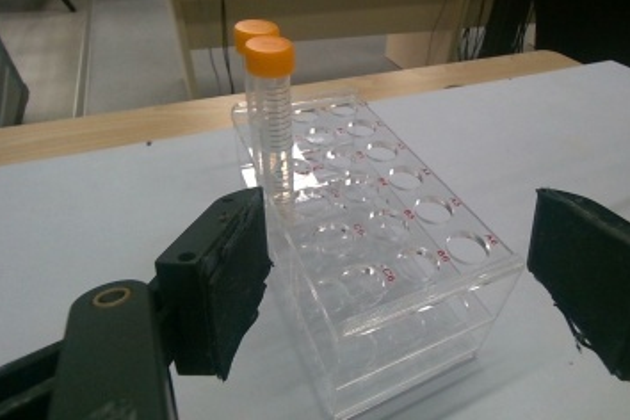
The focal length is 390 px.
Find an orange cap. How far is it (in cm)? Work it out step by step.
Pixel: (269, 50)
Opposite edges: (246, 56), (294, 56)
Span in the image = 294 − 246 = 48 px
True span ≈ 2.0 cm
Distance from the camera = focal length × true span ÷ span in the image = 390 × 2.0 ÷ 48 = 16.2 cm
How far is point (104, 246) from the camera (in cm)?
23.0
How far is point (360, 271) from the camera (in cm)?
14.4
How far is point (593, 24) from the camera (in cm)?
115.5
